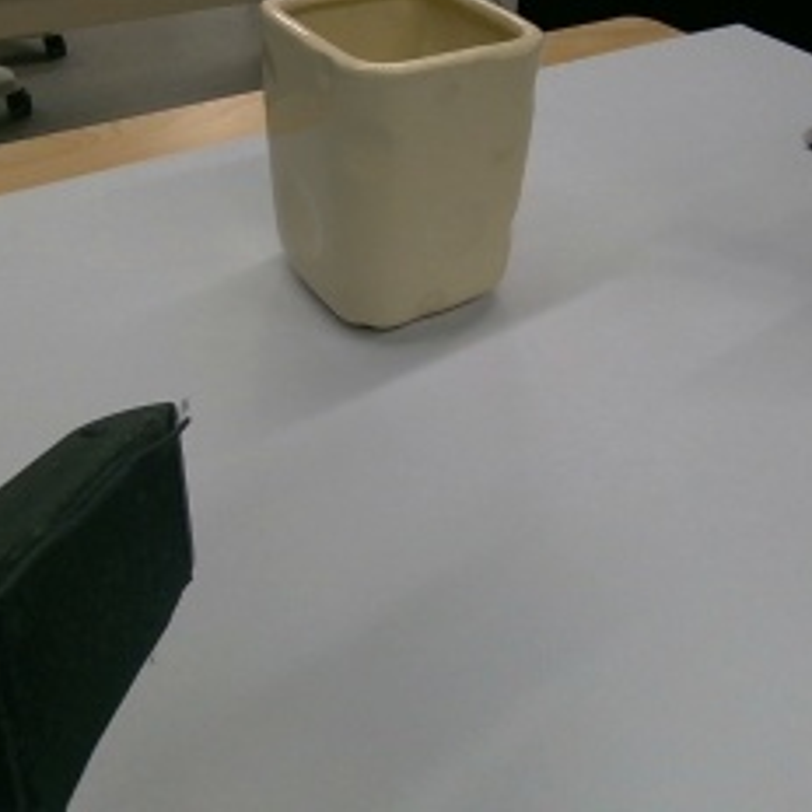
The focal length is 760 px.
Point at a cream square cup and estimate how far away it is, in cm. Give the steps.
Location: (418, 246)
Opposite edges: (271, 158), (526, 146)
Apparent size = √((526 − 271)² + (158 − 146)²) = 255 px
Real size ≈ 9.6 cm
Depth = focal length × real size ÷ apparent size = 760 × 9.6 ÷ 255 = 28.6 cm
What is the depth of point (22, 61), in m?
1.906
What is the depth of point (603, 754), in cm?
19.1
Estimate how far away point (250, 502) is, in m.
0.240
